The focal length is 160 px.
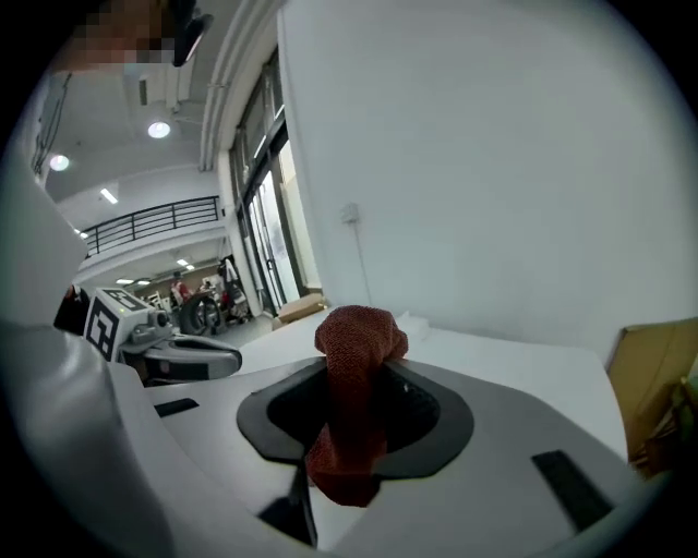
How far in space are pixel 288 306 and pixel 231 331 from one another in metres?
3.19

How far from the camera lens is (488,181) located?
1.191 ft

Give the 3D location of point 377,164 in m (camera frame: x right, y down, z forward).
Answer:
(0.083, -0.468, 0.590)

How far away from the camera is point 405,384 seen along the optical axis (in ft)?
0.23

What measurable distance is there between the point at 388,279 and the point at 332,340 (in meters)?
0.64

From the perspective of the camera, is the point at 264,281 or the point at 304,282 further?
the point at 264,281

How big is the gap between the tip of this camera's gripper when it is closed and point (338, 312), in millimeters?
31

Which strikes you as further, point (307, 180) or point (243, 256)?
point (243, 256)

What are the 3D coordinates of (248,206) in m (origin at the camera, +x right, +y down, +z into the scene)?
(-2.237, -1.472, 2.844)

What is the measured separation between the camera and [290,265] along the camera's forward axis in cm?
190.7

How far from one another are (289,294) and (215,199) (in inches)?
165.87

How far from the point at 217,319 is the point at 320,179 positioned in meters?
4.05

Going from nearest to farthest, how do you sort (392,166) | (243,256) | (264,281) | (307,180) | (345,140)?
(392,166) → (345,140) → (307,180) → (264,281) → (243,256)

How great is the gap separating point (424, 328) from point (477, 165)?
0.54 meters

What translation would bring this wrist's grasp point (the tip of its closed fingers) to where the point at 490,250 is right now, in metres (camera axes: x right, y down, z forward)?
(0.407, -0.138, 0.307)

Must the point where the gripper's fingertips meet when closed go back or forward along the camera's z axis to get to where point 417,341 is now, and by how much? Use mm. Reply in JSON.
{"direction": "forward", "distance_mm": 366}

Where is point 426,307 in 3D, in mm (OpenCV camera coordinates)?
(273, 117, 614)

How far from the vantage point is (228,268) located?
329.3 centimetres

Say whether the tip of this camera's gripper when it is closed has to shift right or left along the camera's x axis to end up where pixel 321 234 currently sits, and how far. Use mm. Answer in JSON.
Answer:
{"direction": "left", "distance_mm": 209}

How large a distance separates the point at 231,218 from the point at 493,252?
4915mm

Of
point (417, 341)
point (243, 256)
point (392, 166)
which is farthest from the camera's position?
point (243, 256)

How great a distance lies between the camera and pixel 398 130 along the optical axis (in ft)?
1.59

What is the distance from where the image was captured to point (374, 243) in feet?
2.37

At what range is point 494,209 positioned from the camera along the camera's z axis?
37.5 centimetres

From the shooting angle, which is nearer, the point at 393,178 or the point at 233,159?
the point at 393,178

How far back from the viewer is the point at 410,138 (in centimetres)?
47.0

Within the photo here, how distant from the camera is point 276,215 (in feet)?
6.55
